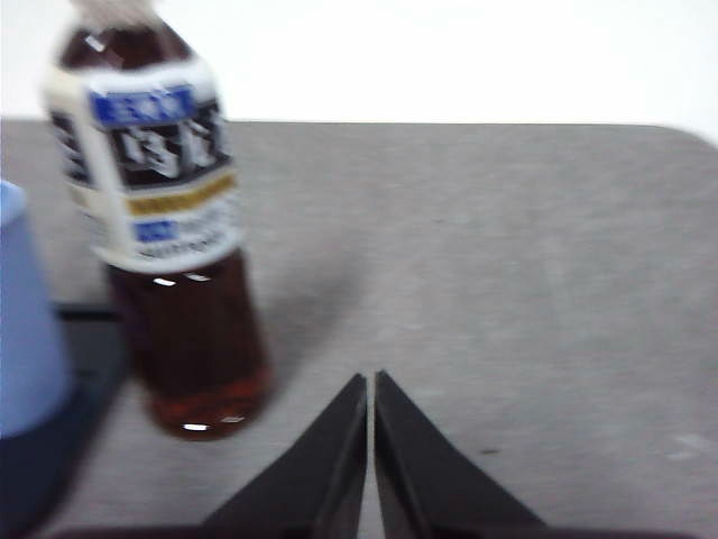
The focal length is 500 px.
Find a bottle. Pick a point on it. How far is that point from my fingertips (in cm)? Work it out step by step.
Where the fingertips would meet: at (372, 389), depth: about 12.3 cm
Bottle: at (130, 96), depth: about 16.9 cm
Ahead = object depth - fingertip depth = 16.9 - 12.3 = 4.6 cm
Right of the fingertips: about -8.0 cm
Down from the fingertips: about -8.7 cm
Straight-line distance = sqrt(ahead^2 + right^2 + down^2) = sqrt(4.6^2 + (-8.0)^2 + (-8.7)^2) = 12.7 cm
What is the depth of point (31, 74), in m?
0.64
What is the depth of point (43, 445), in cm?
24.3
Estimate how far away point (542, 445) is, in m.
0.25
